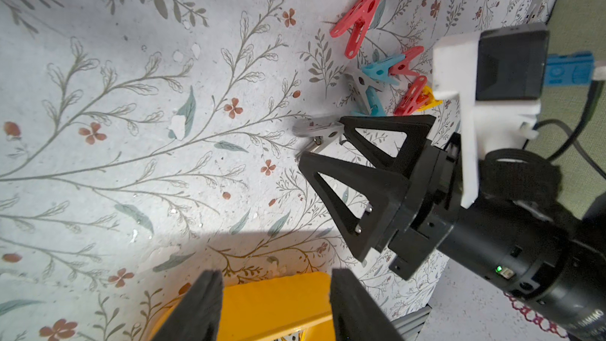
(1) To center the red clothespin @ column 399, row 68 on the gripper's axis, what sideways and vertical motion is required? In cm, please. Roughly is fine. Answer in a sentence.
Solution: In the end effector's frame, pointing the fingers straight at the red clothespin @ column 399, row 68 calls for a shift of 12 cm to the right and 3 cm up.
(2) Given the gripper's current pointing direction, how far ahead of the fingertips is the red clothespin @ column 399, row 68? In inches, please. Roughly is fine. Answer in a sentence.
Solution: The red clothespin @ column 399, row 68 lies ahead of the gripper tips, along the gripper axis, by 8 in.
